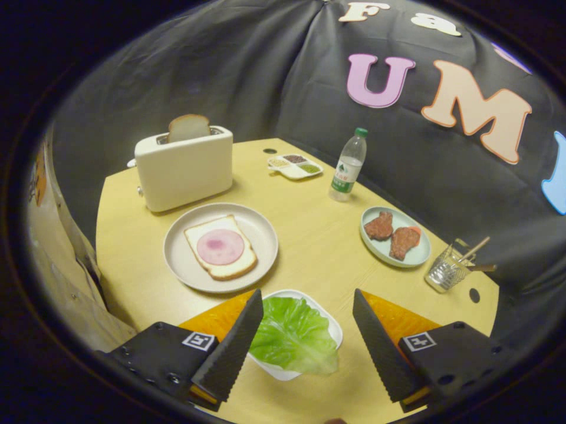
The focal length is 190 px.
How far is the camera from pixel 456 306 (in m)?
0.243

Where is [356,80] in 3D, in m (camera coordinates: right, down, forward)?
(0.258, -0.615, 0.562)

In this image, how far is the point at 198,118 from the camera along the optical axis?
0.354m

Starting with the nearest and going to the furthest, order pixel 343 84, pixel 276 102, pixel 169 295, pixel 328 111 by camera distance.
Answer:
1. pixel 169 295
2. pixel 343 84
3. pixel 328 111
4. pixel 276 102

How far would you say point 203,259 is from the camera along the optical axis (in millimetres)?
293

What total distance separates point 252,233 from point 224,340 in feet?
0.990

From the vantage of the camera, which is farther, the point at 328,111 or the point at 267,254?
the point at 328,111

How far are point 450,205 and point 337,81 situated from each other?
0.731m

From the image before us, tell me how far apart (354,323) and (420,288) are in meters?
0.180

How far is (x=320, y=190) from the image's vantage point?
1.830 feet

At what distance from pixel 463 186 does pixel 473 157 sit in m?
0.118

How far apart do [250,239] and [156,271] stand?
0.201m

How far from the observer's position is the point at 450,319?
221 mm

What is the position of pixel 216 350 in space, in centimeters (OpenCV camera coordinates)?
(-3.5, 7.0, 6.2)

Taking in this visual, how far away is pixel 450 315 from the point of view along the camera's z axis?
229mm

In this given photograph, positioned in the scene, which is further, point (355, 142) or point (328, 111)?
point (328, 111)

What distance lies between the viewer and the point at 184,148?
1.085 feet

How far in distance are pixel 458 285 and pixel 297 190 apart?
0.535 metres

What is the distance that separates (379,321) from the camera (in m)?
0.081

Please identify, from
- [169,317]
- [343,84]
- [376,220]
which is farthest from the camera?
[343,84]

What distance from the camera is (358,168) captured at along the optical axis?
453 millimetres

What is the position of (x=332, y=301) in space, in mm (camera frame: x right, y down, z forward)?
(78, 173, 283)

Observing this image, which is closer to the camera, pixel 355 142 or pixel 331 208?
pixel 355 142
